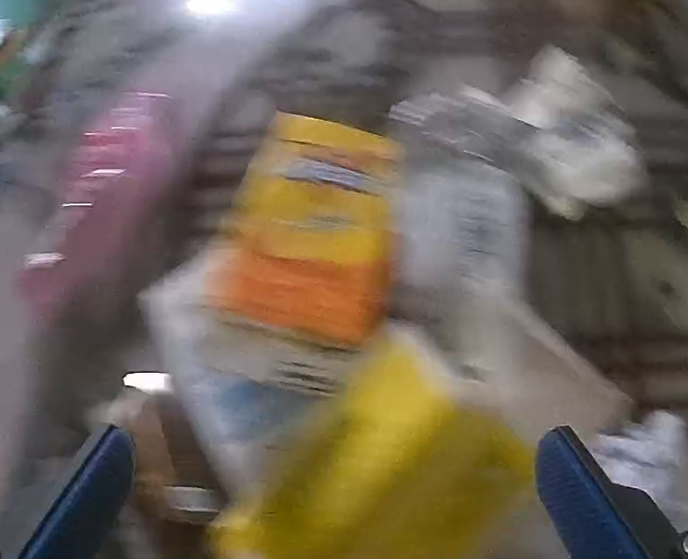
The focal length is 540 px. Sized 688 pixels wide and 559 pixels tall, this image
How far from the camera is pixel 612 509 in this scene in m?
0.08

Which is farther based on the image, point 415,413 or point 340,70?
point 340,70

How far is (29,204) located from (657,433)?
0.40 m

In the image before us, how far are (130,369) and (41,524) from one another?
0.652ft

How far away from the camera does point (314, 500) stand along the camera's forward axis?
6.09 inches

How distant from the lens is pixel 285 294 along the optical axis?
18.3cm

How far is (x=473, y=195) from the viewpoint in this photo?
0.678 feet

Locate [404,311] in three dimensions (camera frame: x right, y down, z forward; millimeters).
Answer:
(22, 12, 198)

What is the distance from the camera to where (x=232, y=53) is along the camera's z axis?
37.2 cm

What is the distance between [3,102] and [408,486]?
208.0cm

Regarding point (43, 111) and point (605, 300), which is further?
point (43, 111)

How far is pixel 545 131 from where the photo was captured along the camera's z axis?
0.23m

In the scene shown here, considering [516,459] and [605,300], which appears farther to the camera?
[605,300]

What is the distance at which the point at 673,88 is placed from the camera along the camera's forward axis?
0.29 meters

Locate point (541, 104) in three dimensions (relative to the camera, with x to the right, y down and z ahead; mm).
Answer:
(98, -87, 245)

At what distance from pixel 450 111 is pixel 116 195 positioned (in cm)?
18.5

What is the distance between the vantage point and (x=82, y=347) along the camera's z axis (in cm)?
27.4

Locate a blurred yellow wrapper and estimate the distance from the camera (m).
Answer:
(377, 487), 0.144 m
